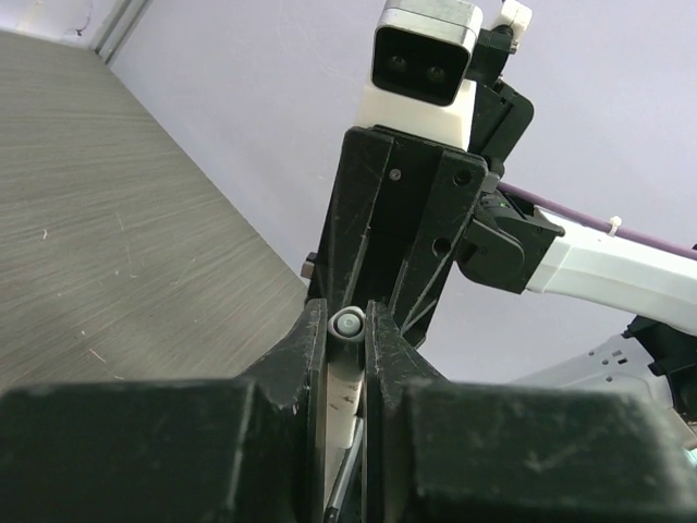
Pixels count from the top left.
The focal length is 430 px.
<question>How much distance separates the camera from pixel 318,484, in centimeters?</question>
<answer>Estimated at 6.8 cm.</answer>
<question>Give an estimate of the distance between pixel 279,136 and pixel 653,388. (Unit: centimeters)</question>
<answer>Looks like 61.3 cm.</answer>
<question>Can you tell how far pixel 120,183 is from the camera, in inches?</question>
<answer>21.1 in from the camera.</answer>
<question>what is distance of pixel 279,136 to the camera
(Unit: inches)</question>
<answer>I'd say 28.3 in.</answer>
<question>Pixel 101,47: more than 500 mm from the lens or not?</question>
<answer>yep</answer>
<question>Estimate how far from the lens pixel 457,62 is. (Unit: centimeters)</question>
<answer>18.1 cm from the camera.</answer>
